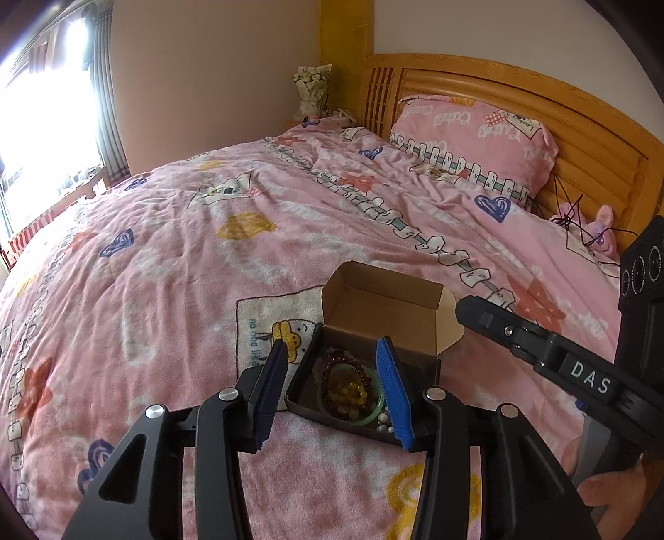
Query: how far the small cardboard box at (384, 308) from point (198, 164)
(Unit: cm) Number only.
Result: 97
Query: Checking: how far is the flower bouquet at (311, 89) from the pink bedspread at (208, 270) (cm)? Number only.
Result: 151
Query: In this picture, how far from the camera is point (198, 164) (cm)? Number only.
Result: 87
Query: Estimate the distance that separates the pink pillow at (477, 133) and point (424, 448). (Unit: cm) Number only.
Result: 93
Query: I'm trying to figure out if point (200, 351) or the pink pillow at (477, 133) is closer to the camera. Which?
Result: point (200, 351)
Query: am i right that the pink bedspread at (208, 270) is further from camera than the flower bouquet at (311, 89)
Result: No.
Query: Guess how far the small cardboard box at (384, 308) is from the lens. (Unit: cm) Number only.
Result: 35
